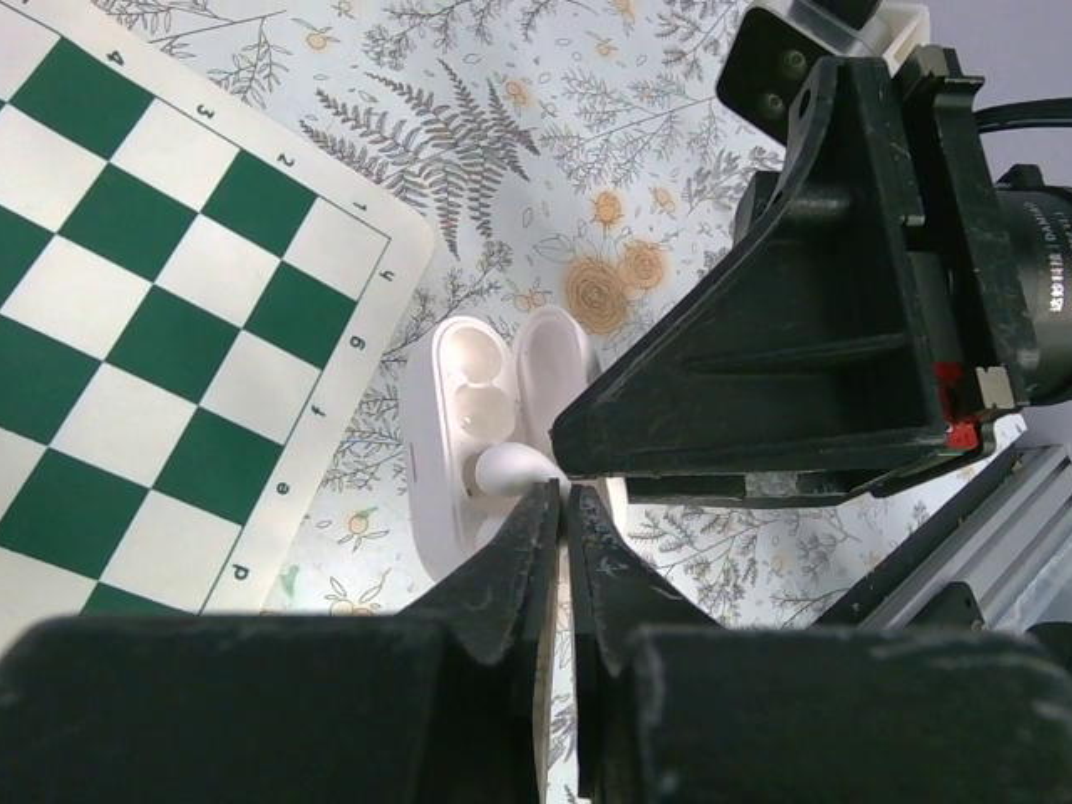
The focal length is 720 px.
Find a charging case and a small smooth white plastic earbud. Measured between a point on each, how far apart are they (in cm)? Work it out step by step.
Charging case: at (486, 394), depth ≈ 17.0 cm
Small smooth white plastic earbud: at (511, 468), depth ≈ 15.6 cm
Gap across the image ≈ 1.8 cm
Depth gap = 17.0 - 15.6 = 1.4 cm
Straight-line distance = sqrt(gap across the image^2 + depth gap^2) = sqrt(1.8^2 + 1.4^2) = 2.3 cm
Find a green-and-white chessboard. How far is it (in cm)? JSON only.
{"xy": [136, 272], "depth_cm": 28.7}
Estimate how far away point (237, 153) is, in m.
0.316
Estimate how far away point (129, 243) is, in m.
0.288
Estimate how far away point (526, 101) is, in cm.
40.5
